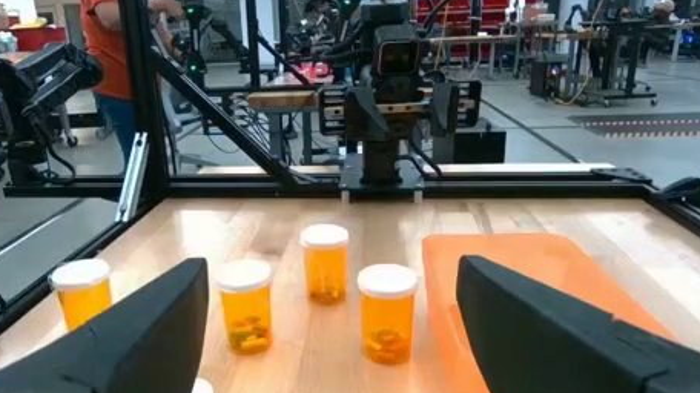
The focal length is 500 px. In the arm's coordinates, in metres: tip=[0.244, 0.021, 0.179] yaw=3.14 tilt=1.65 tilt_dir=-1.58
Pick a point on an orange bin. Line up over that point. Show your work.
Orange bin: at (541, 255)
Spot straight below the gripper: below the image
Offset right in the image ≈ 0.202 m
Offset up in the image ≈ 0.311 m
Image right, in the arm's axes = (cos(yaw), sin(yaw)) = (cos(3.14), sin(3.14)) = (-1.000, 0.002)
Image up, in the arm's axes = (-sin(yaw), cos(yaw)) = (-0.002, -1.000)
Move = offset right × image right + offset up × image up = 0.202 × (-1.000, 0.002) + 0.311 × (-0.002, -1.000) = (-0.203, -0.311) m
New position = tip + move = (0.244, 0.021) + (-0.203, -0.311) = (0.041, -0.290) m
Distance to move = √((-0.203)² + (-0.311)²) = 0.371 m
Already lined up (within 0.02 m)? 0.371 ≥ 0.02, so no
